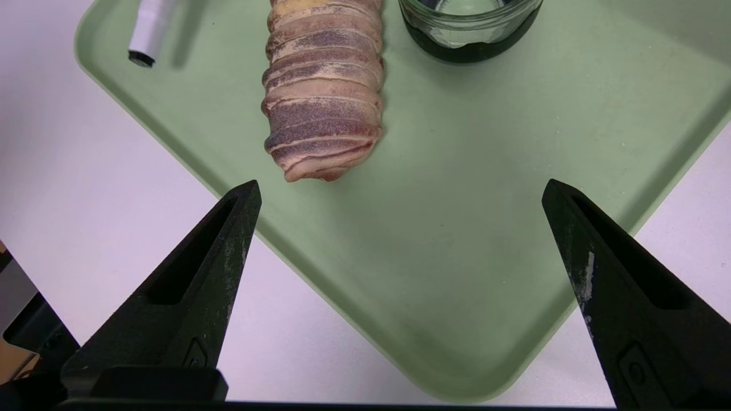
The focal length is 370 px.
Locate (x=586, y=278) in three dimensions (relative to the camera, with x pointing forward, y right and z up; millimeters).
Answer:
(89, 53, -17)

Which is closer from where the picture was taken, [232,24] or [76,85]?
[232,24]

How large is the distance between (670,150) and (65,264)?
1.267ft

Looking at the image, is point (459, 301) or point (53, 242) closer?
point (459, 301)

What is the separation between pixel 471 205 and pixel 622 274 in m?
0.132

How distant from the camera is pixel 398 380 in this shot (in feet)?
0.658

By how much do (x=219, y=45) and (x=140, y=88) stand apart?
69mm

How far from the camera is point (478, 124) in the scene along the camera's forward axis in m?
0.212

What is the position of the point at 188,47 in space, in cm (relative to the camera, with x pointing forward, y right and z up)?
(26.7, -13.1, 11.7)

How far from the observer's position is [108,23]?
0.941 ft

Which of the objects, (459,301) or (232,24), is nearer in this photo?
(459,301)

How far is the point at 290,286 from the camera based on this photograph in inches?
8.78

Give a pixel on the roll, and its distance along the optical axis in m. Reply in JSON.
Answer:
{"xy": [322, 97], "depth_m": 0.189}

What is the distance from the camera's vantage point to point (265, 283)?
22.7 cm

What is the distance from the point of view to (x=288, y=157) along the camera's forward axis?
199 mm

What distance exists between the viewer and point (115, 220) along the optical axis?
0.260 m

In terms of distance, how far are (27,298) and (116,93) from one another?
27.4 centimetres

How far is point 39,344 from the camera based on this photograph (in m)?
0.394
